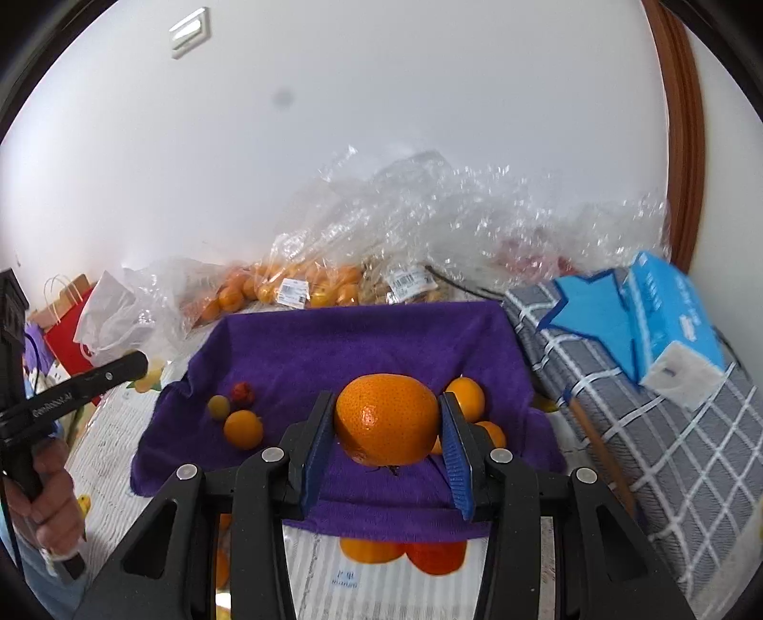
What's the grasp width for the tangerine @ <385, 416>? That'd be about 3.9cm.
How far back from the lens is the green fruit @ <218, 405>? 24.1cm, roughly.
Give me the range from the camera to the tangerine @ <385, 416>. 9.9cm from the camera.
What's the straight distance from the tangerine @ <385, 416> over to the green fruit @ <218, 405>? About 21.9cm.
